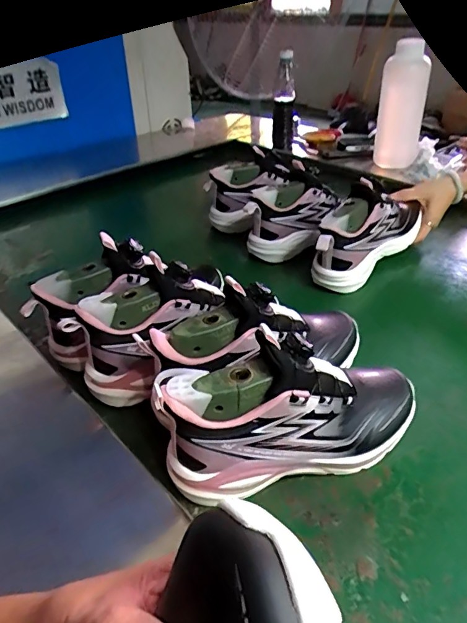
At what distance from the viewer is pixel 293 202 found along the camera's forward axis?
71.8cm

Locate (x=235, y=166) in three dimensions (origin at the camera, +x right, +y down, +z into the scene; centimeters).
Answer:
(0.4, -25.4, 80.4)

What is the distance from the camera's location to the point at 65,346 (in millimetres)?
545

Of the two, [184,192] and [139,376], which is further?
[184,192]

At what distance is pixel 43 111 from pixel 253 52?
2.091ft

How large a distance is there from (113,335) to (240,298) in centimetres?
14.2

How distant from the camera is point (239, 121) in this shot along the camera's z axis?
1.424 metres

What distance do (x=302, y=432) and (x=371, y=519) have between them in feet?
0.310

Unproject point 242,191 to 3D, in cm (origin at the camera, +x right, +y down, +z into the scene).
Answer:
(1.6, -21.1, 80.4)

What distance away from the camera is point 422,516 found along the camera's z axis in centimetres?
39.5

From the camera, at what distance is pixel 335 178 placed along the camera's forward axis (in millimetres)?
1040

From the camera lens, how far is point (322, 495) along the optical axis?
0.417m

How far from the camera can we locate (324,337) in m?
0.508

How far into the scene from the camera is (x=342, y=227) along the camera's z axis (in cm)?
60.9

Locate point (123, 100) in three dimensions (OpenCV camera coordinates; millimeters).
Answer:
(-357, -687, 1487)

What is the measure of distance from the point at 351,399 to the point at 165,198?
0.939 metres

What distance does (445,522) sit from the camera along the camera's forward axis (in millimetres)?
390

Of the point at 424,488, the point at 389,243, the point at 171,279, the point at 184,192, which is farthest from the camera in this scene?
the point at 184,192

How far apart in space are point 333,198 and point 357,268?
0.160 metres

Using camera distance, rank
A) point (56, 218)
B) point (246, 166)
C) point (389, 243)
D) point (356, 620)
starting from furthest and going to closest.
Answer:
point (56, 218) → point (246, 166) → point (389, 243) → point (356, 620)

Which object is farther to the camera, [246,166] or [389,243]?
[246,166]

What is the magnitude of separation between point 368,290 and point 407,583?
0.416 m
